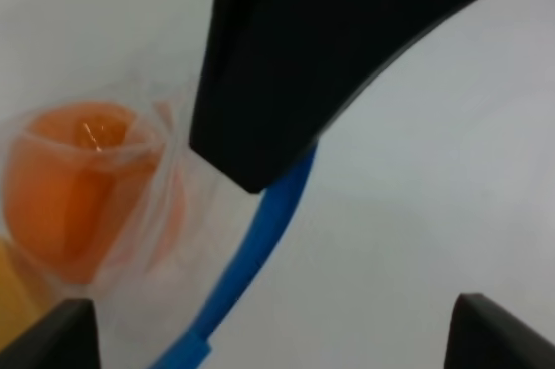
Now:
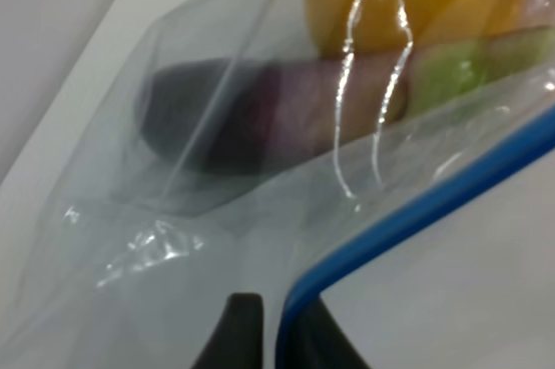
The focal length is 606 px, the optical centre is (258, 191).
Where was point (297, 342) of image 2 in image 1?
on the gripper
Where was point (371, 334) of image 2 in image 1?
out of view
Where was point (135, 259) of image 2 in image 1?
out of view
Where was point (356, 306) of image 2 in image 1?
out of view
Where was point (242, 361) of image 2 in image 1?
on the gripper
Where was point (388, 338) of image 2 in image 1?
out of view
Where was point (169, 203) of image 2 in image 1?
out of view
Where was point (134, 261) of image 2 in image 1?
out of view
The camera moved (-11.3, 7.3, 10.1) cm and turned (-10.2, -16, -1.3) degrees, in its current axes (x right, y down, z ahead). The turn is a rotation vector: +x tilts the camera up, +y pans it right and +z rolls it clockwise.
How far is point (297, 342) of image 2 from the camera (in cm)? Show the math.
In image 1: it moves with the camera, so can't triangulate
Estimated depth ~ 10.5 cm
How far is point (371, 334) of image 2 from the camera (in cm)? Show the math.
In image 1: out of view, so can't triangulate
Estimated depth ~ 18.1 cm
